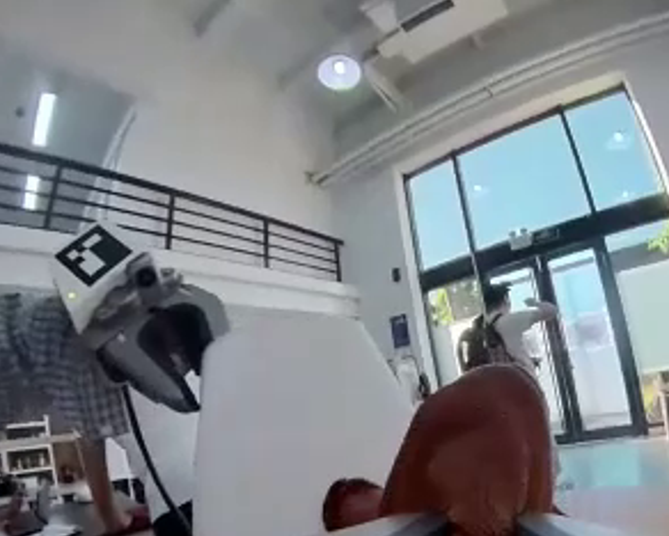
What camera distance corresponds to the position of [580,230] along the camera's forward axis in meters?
3.283

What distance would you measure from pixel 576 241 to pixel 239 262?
13.454 ft

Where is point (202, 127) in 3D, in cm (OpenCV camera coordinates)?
(-179.4, -183.5, 483.0)

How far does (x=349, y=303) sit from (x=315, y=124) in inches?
120.84

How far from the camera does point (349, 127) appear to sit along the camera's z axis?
5.971 m

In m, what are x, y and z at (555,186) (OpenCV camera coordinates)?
(2.568, -1.134, 3.663)

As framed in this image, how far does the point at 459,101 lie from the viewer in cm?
434.4

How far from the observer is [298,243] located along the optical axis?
5.298 m

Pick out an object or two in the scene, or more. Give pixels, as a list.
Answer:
- lamp [289, 422]
- cloth [470, 456]

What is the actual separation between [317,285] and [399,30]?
329.4 centimetres

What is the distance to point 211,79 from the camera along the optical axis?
5009 millimetres

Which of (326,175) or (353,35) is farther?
(326,175)

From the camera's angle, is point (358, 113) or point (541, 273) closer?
point (541, 273)

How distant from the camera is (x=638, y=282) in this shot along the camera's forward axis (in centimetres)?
272.5

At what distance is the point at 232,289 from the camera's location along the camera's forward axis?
13.798 ft

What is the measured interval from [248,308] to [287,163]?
240.7 cm

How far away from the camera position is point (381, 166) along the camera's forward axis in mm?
5497

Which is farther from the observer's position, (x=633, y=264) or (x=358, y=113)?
(x=358, y=113)
